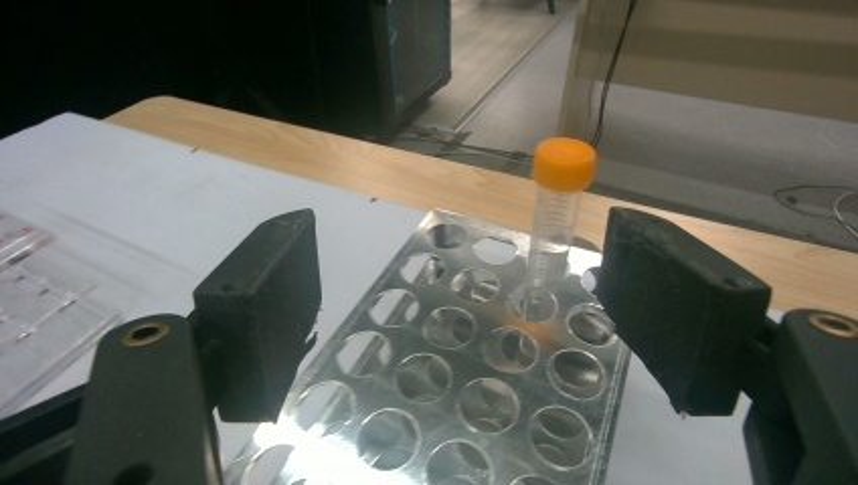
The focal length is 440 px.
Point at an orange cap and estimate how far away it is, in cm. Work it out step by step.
Location: (563, 158)
Edges: (533, 164), (593, 164)
Span in the image = 593 − 533 = 60 px
Actual span ≈ 2.0 cm
Depth = focal length × actual span / span in the image = 440 × 2.0 / 60 = 14.7 cm
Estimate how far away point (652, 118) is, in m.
1.858
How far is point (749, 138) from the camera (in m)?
1.715
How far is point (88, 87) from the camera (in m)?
1.099
